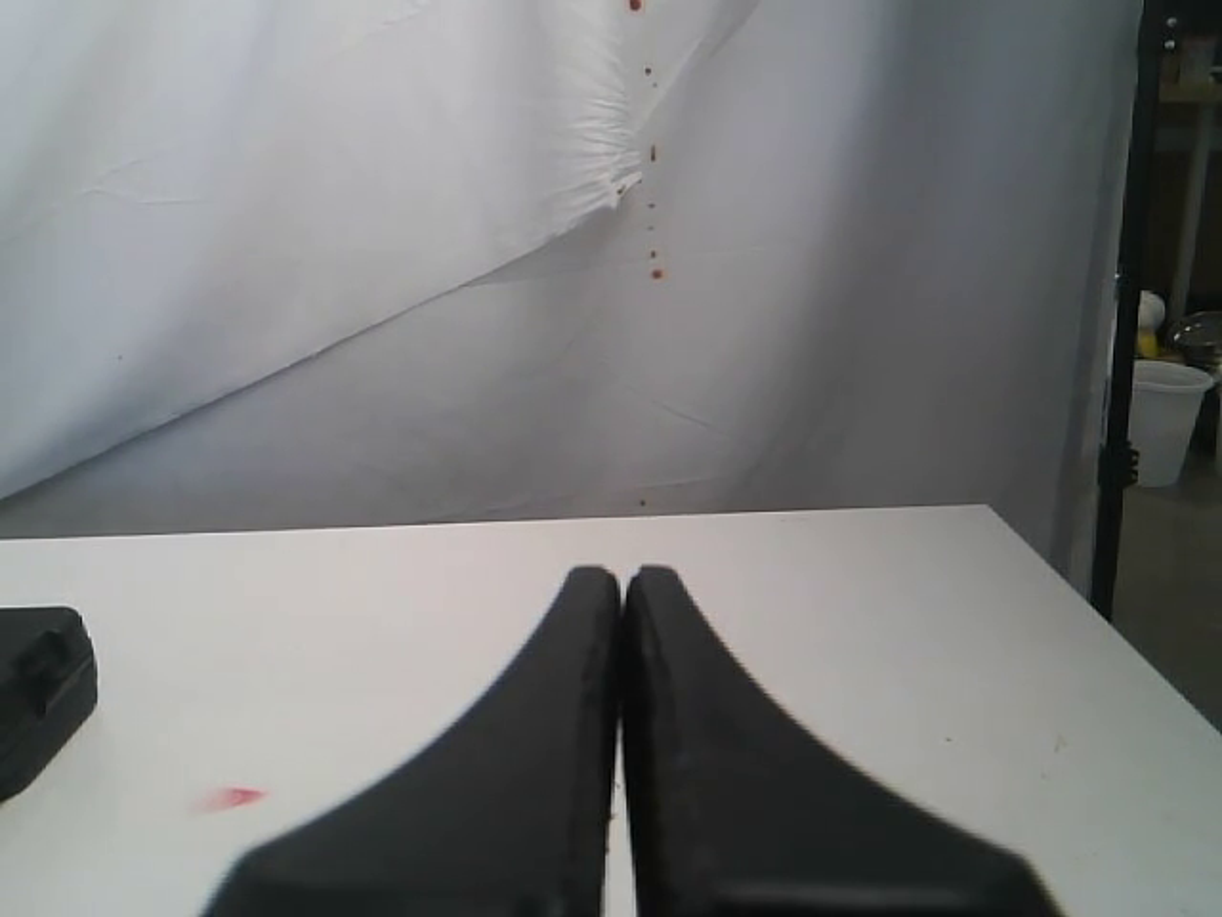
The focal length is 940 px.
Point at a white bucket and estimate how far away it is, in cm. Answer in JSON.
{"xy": [1169, 390], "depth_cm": 239.0}
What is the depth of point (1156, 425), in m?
2.425
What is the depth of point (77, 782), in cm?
44.4
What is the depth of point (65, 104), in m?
0.851
